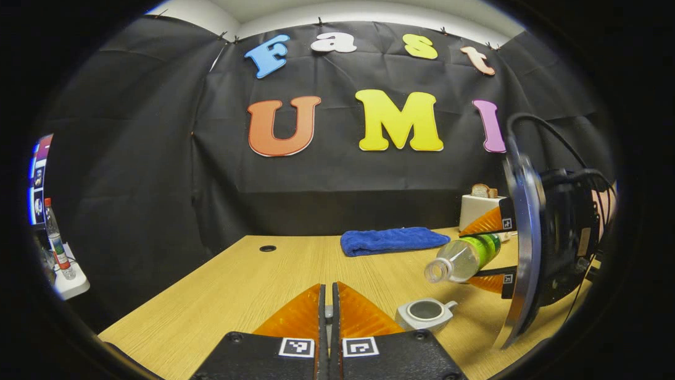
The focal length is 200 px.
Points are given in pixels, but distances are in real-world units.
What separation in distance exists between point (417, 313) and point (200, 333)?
284 millimetres

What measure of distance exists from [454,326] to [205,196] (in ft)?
2.983

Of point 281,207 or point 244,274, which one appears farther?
point 281,207

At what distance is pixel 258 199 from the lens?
2.238 ft

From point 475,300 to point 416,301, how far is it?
0.541ft

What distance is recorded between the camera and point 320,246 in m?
0.570

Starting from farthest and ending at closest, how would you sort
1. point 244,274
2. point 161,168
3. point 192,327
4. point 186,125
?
point 186,125 > point 161,168 > point 244,274 > point 192,327

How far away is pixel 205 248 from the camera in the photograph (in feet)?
2.224

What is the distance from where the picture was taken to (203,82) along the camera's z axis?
673mm

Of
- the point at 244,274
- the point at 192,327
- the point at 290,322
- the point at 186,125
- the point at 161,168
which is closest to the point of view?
the point at 290,322

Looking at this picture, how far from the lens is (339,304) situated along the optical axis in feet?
0.349

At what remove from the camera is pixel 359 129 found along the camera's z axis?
68.7cm

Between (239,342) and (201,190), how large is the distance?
0.826 meters

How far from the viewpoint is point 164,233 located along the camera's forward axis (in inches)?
20.14

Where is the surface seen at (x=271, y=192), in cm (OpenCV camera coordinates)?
(-23.8, 0.8, 68.0)

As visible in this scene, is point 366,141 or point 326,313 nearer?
point 326,313

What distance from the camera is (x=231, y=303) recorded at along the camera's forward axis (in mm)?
244

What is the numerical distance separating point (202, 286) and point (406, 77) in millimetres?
1033

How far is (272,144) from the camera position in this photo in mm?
696

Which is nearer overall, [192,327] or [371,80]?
[192,327]

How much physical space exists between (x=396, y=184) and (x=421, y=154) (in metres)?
0.167

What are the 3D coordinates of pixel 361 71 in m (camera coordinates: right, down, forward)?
(0.110, -0.568, 0.691)

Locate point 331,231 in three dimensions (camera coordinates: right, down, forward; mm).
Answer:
(-22, 166, 684)
